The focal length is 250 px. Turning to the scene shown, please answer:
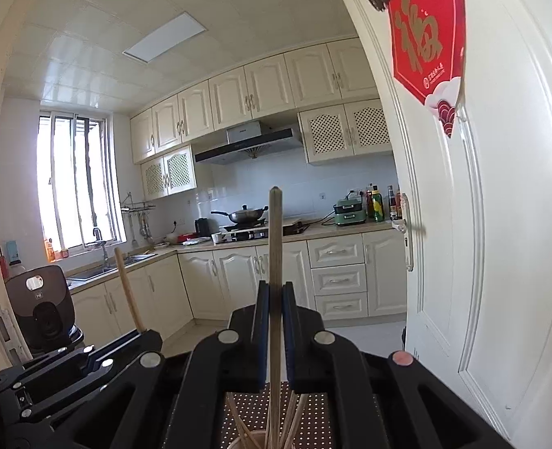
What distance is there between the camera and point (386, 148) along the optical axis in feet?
5.776

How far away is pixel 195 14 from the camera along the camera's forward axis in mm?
1111

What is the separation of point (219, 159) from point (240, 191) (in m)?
0.411

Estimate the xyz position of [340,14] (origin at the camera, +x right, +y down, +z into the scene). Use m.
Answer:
(0.463, -1.508, 1.303)

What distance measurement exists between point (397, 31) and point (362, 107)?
1.487 metres

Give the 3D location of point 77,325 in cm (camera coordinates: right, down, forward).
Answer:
(-119.5, 60.7, 107.5)

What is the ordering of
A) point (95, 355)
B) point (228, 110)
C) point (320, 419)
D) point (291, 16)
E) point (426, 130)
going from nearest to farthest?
point (95, 355) < point (320, 419) < point (426, 130) < point (291, 16) < point (228, 110)

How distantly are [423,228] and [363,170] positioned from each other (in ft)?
5.167

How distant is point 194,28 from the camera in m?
1.259

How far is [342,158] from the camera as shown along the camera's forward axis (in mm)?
1931

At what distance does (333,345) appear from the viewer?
2.85 inches

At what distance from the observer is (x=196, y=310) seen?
219.3 cm

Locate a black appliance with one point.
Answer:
(41, 306)

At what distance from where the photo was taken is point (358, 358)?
0.215 feet

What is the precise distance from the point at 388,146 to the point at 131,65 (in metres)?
2.118

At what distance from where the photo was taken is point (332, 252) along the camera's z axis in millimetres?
1746

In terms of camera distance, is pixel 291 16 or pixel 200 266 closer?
pixel 291 16

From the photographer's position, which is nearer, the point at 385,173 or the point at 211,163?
the point at 385,173
